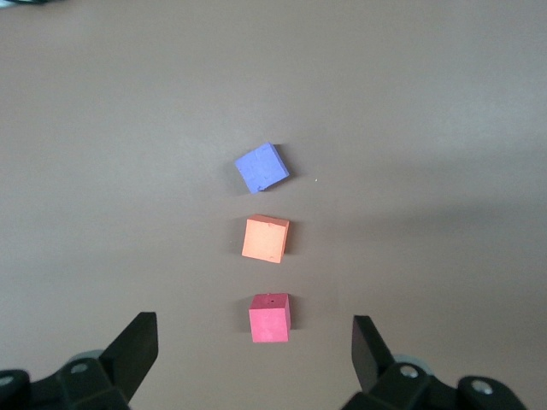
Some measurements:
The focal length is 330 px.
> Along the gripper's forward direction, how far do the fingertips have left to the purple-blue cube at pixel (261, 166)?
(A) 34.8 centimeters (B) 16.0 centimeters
A
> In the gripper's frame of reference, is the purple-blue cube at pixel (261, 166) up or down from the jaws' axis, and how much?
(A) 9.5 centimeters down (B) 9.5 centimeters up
B
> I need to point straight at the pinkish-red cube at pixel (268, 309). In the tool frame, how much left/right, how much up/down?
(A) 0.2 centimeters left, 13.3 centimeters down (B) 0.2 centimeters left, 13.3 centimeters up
A
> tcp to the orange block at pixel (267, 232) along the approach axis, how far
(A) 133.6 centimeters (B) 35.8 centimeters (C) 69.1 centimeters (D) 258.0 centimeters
B
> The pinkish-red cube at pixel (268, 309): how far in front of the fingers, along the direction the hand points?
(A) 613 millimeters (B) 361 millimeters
B
